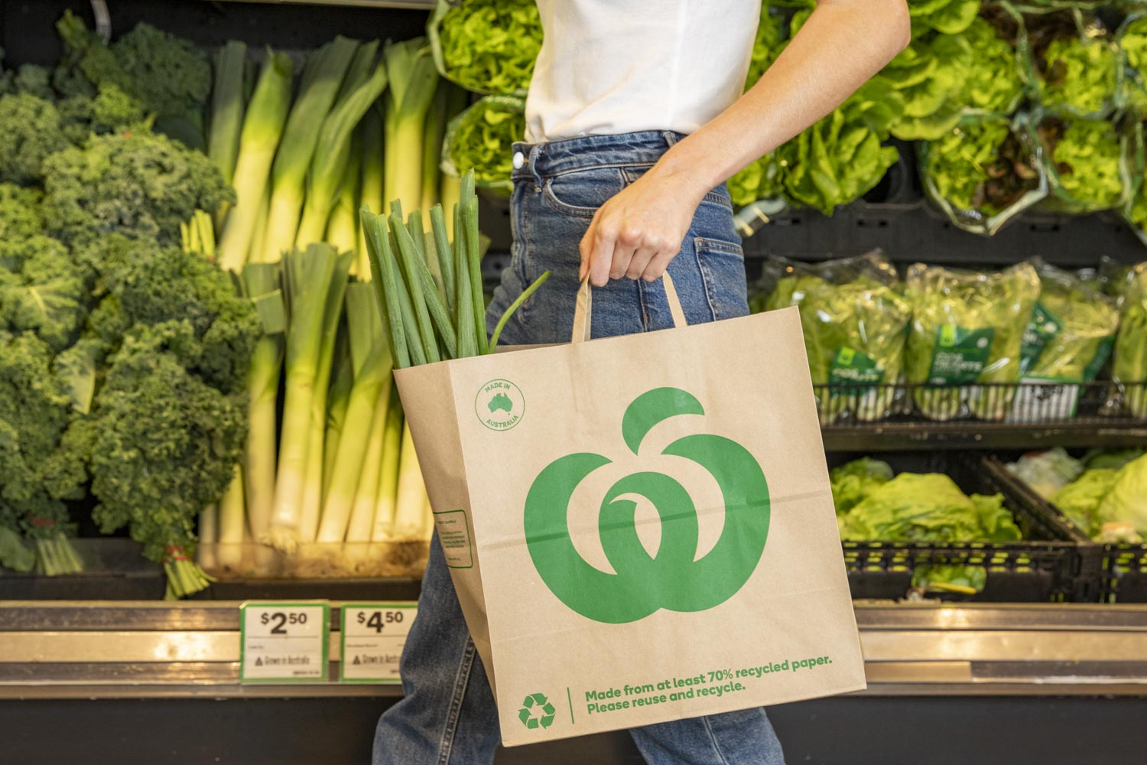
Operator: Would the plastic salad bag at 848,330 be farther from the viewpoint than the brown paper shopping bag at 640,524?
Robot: Yes.
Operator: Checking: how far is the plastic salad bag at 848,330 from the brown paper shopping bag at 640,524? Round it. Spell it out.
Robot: Sixty-seven centimetres.
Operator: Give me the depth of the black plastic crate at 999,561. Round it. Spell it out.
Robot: One hundred seventy-two centimetres.
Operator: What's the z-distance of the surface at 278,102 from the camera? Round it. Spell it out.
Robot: One hundred eighty-eight centimetres.
